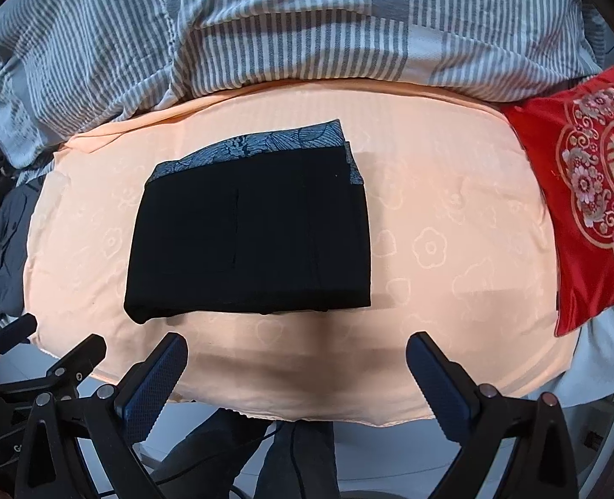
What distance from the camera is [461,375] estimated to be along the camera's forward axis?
0.074 metres

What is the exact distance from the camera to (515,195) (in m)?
0.307

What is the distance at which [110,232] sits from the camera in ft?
1.165

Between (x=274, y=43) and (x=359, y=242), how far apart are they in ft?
1.033

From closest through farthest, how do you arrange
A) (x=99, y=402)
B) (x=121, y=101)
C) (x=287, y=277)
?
(x=99, y=402), (x=287, y=277), (x=121, y=101)

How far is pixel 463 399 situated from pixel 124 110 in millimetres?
591

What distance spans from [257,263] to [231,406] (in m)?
0.206

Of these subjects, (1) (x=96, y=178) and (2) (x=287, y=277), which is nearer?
(2) (x=287, y=277)

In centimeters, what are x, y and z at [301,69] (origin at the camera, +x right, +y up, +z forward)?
(-0.5, 27.9, 33.9)

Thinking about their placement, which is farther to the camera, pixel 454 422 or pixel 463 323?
pixel 463 323

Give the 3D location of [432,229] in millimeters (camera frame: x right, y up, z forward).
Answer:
(159, 27, 308)

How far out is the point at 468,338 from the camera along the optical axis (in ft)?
0.889

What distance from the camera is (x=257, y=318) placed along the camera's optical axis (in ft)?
1.009

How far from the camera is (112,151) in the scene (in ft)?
1.299

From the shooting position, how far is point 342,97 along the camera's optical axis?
1.215ft

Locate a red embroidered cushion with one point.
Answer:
(591, 192)

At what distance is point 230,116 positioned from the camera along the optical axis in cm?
38.6

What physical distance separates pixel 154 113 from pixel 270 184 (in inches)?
13.44
